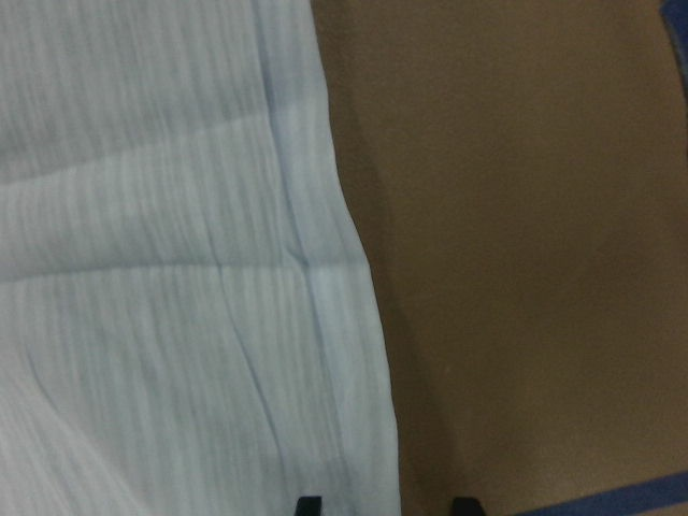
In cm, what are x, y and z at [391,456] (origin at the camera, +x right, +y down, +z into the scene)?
(1.4, 6.1, 15.2)

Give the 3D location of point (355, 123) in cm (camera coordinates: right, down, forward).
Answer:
(0.3, -3.8, 14.2)

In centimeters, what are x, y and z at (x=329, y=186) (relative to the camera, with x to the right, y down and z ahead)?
(-0.4, -2.0, 14.1)

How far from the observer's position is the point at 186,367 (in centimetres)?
14.9

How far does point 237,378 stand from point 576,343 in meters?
0.10

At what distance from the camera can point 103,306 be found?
0.482 feet

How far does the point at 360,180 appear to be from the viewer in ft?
0.47

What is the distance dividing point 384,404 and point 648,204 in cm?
9.7

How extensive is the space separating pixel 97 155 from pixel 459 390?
0.13 m

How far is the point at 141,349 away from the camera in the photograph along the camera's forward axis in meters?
0.15

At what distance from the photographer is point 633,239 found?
0.476 ft

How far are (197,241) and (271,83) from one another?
50 mm

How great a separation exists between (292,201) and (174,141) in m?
0.04

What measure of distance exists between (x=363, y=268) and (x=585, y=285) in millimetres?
66

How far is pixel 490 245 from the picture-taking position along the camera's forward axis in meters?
0.14

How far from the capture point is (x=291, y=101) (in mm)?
139

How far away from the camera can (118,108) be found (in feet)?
0.46

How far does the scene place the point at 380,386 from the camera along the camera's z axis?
149mm
